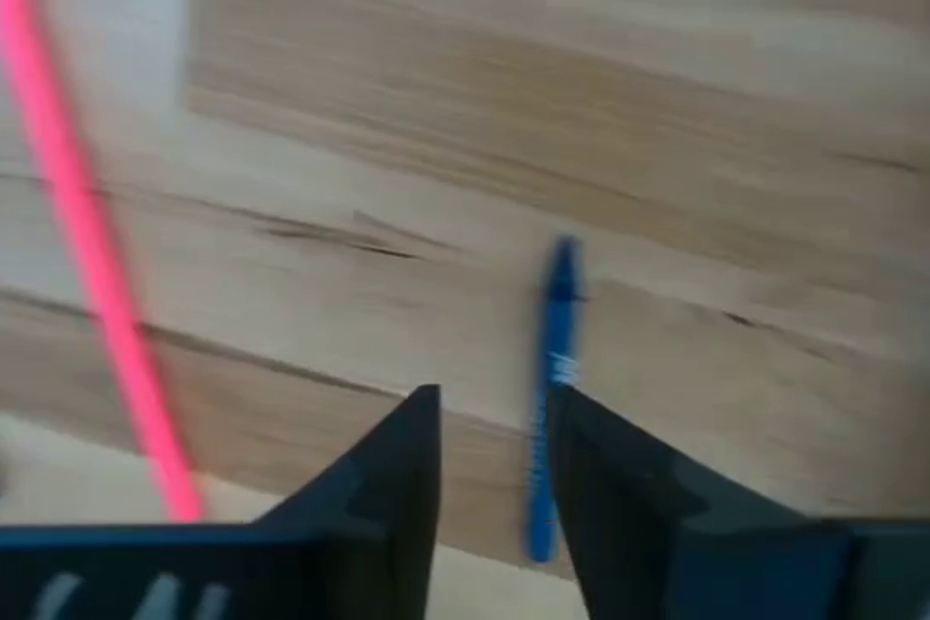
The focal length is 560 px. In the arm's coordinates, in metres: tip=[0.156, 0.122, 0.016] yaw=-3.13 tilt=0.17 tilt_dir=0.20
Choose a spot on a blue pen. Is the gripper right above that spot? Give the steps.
Blue pen: pixel (557, 328)
Spot straight below the gripper: (511, 338)
Offset right in the image ≈ 0.011 m
Offset up in the image ≈ 0.004 m
Image right, in the arm's axes = (cos(yaw), sin(yaw)) = (cos(-3.13), sin(-3.13)) = (-1.000, -0.012)
Image up, in the arm's axes = (-sin(yaw), cos(yaw)) = (0.012, -1.000)
Move = offset right × image right + offset up × image up = 0.011 × (-1.000, -0.012) + 0.004 × (0.012, -1.000) = (-0.011, -0.004) m
Goal = tip + move = (0.156, 0.122) + (-0.011, -0.004) = (0.145, 0.118) m
Length of the move = √((-0.011)² + (-0.004)²) = 0.012 m
Lined up (within 0.02 m)? 0.012 < 0.02, so yes
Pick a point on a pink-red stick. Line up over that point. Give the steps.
Pink-red stick: pixel (93, 274)
Spot straight below the gripper: (511, 338)
Offset right in the image ≈ -0.109 m
Offset up in the image ≈ 0.012 m
Image right, in the arm's axes = (cos(yaw), sin(yaw)) = (cos(-3.13), sin(-3.13)) = (-1.000, -0.012)
Image up, in the arm's axes = (-sin(yaw), cos(yaw)) = (0.012, -1.000)
Move = offset right × image right + offset up × image up = -0.109 × (-1.000, -0.012) + 0.012 × (0.012, -1.000) = (0.109, -0.011) m
Goal = tip + move = (0.156, 0.122) + (0.109, -0.011) = (0.265, 0.111) m
Length of the move = √(0.109² + (-0.011)²) = 0.110 m
Already lined up (within 0.02 m)? 0.110 ≥ 0.02, so no
